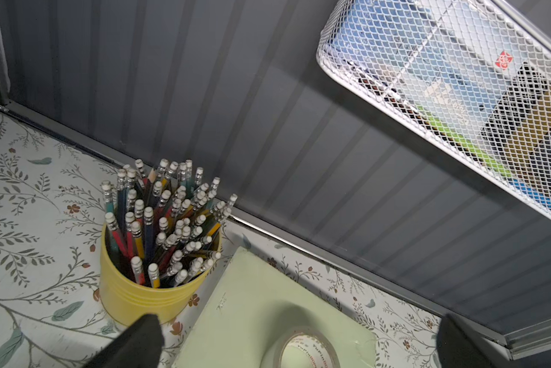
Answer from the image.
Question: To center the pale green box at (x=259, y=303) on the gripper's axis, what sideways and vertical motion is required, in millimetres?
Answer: left 55 mm / down 272 mm

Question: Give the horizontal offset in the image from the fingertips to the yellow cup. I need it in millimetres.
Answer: left 162 mm

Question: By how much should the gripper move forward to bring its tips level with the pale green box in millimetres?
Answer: approx. 228 mm

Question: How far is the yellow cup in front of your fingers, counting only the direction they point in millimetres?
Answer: approx. 129 mm

